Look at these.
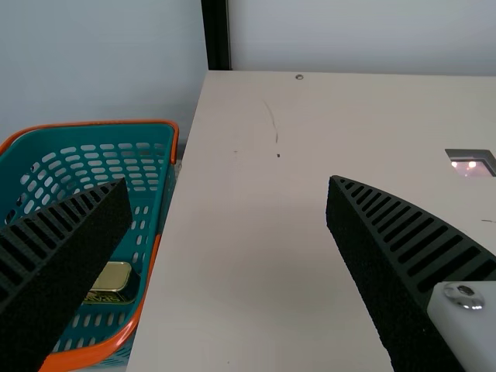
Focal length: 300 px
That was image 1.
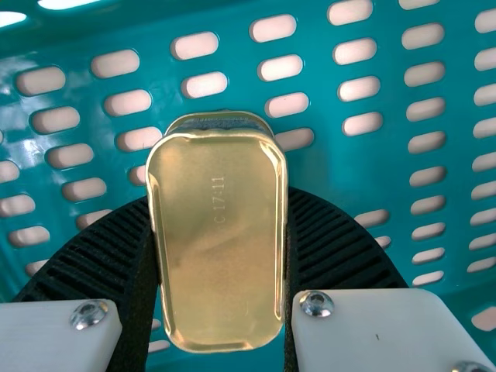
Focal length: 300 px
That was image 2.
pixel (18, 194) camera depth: 149 mm
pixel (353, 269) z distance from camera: 83 mm
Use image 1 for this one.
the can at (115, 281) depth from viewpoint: 468 mm
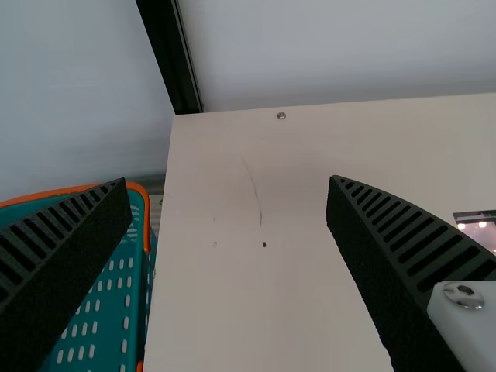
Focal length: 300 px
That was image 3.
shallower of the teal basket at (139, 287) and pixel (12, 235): Pixel (12, 235)
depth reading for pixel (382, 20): 417 mm
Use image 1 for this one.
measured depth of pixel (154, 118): 694 mm
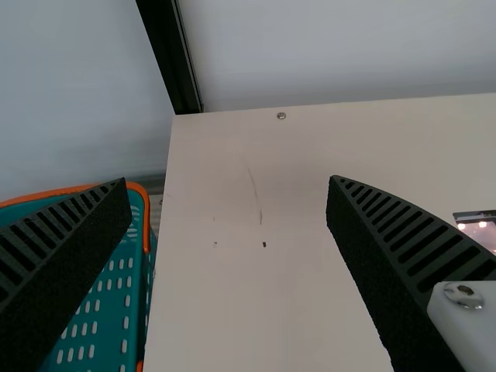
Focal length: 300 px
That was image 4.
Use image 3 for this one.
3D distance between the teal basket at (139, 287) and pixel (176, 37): 310 mm
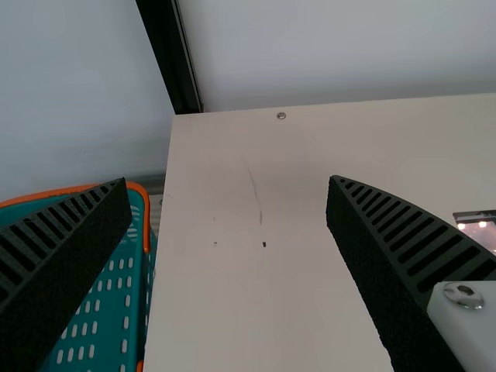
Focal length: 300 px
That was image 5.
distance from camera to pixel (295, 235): 361 mm
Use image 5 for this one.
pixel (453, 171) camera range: 397 mm
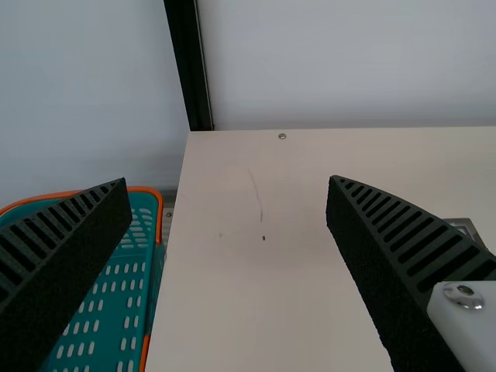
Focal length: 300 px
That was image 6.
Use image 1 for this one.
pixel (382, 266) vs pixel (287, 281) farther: Pixel (287, 281)
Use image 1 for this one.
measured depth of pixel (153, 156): 572 mm
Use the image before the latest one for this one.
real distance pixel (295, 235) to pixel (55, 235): 300 mm
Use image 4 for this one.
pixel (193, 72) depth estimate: 445 mm
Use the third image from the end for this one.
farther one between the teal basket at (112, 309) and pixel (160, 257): The teal basket at (112, 309)
